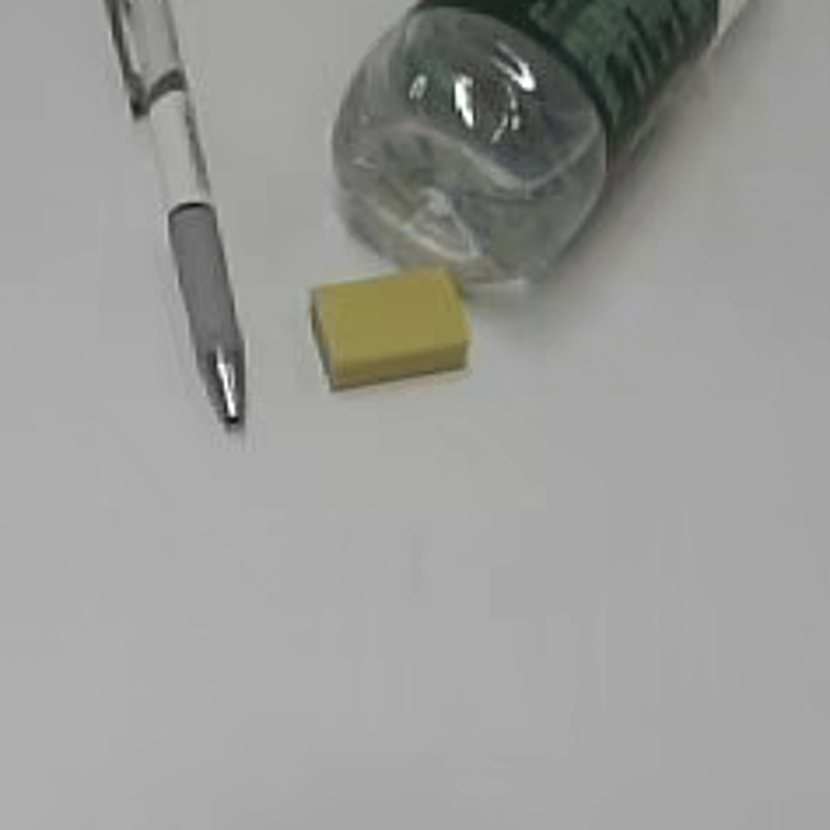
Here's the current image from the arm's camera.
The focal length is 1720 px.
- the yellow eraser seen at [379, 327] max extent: 3.3 cm
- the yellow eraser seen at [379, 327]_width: 2.3 cm
